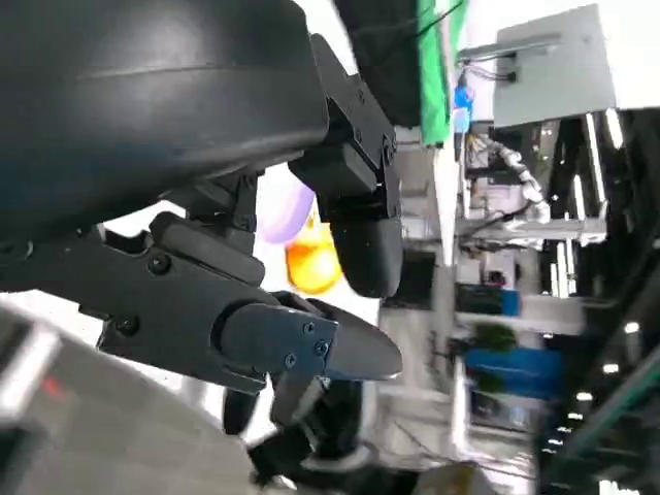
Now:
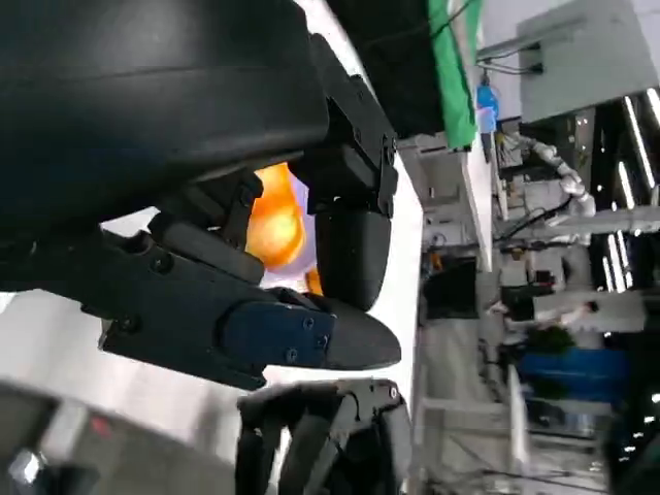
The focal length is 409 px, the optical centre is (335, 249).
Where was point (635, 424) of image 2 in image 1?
[564, 419]
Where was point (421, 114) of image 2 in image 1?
[401, 108]
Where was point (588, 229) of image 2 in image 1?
[541, 235]
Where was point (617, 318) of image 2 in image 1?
[557, 321]
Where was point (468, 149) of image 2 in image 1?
[440, 146]
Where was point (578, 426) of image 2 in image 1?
[511, 419]
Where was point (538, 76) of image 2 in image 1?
[512, 84]
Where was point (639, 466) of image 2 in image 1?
[564, 457]
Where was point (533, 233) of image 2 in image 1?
[491, 234]
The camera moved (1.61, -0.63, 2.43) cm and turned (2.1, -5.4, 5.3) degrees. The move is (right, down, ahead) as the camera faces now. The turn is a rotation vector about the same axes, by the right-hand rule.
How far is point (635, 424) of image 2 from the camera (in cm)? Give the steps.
In image 1: (564, 419)
Lens distortion: small
Without the rotation = (564, 419) rotated by (-2.1, 5.4, -5.3) degrees = (639, 423)
Disparity in x = 639 - 635 = 4 px, too small to triangulate
Estimated depth ≈ 430.9 cm
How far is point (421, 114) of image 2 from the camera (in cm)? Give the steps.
In image 1: (401, 108)
Lens distortion: small
Without the rotation = (401, 108) rotated by (-2.1, 5.4, -5.3) degrees = (427, 115)
Disparity in x = 427 - 421 = 6 px, too small to triangulate
Estimated depth ≈ 98.2 cm
